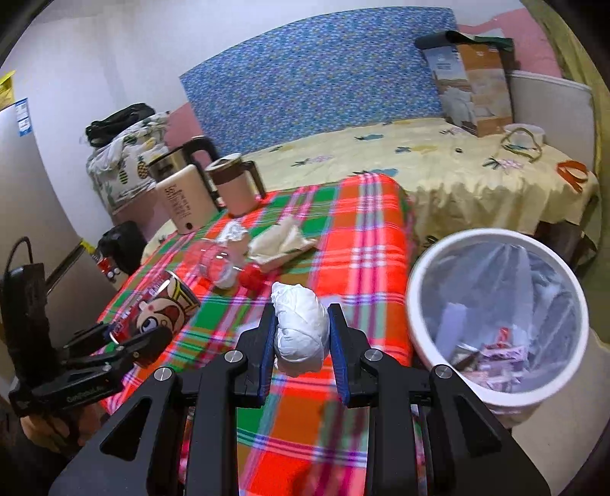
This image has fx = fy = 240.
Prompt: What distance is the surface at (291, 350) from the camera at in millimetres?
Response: approximately 97 millimeters

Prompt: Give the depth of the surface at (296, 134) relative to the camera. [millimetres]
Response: approximately 1433 millimeters

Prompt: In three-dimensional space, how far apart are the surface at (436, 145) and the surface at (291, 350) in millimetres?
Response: approximately 1015 millimeters

